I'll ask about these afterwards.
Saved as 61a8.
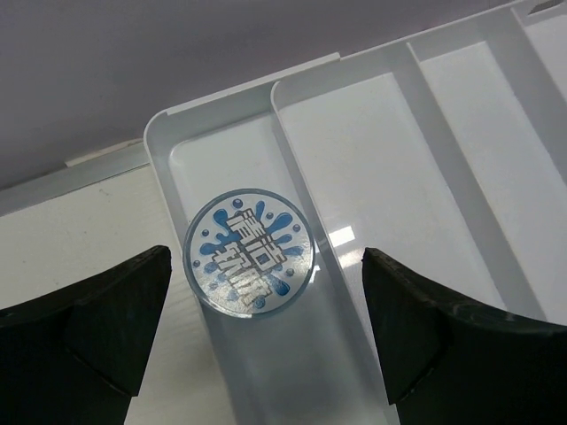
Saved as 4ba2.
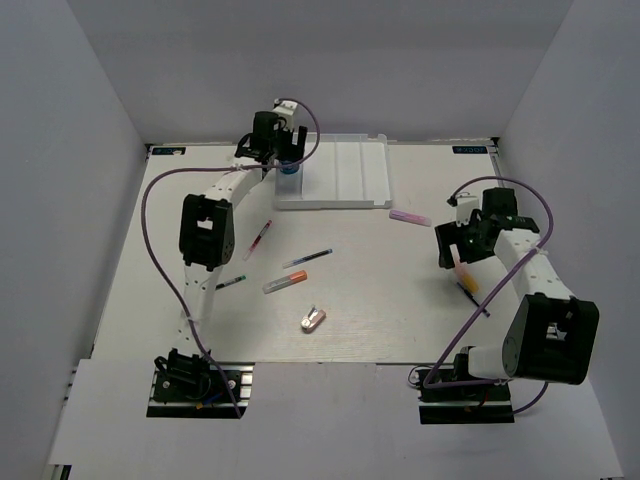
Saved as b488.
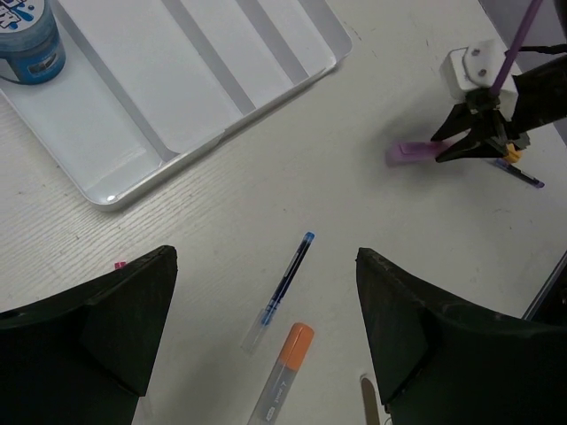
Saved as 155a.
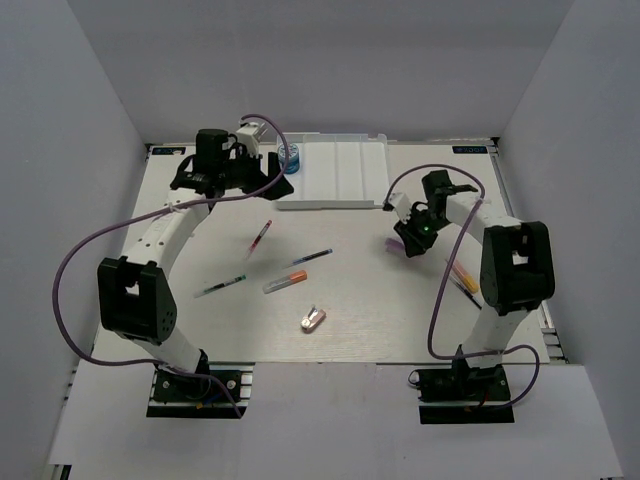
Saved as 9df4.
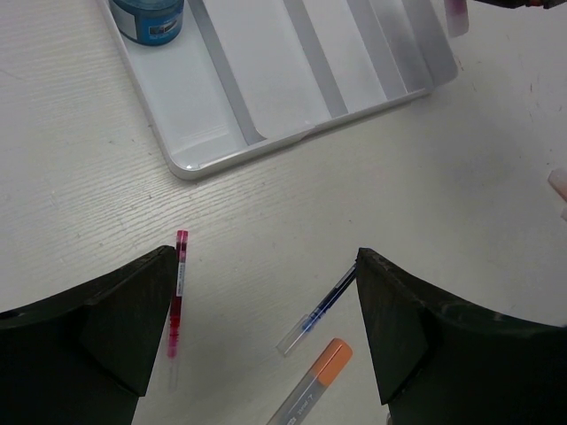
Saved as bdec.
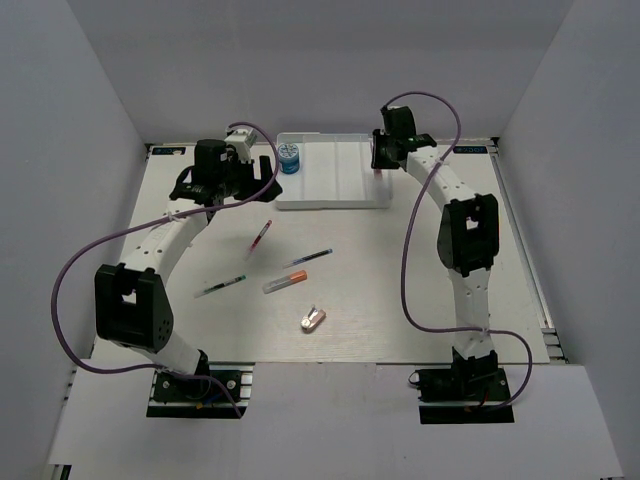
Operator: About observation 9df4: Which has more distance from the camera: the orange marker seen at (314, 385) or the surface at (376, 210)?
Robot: surface at (376, 210)
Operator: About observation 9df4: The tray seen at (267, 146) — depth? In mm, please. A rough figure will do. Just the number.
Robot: 318
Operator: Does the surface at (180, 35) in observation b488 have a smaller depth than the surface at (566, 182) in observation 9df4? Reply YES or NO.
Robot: YES.
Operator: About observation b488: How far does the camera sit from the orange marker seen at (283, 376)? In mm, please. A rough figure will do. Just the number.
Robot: 358
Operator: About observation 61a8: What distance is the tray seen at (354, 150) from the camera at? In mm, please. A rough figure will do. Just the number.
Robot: 248
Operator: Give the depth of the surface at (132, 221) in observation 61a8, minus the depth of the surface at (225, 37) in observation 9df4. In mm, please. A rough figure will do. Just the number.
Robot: -105
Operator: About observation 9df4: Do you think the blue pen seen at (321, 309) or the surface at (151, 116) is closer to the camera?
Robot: surface at (151, 116)
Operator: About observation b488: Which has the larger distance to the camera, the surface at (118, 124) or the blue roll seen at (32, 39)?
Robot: surface at (118, 124)
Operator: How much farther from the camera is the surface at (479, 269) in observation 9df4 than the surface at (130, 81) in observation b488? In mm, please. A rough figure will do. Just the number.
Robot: 83
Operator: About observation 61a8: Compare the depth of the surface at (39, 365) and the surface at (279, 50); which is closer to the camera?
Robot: surface at (39, 365)
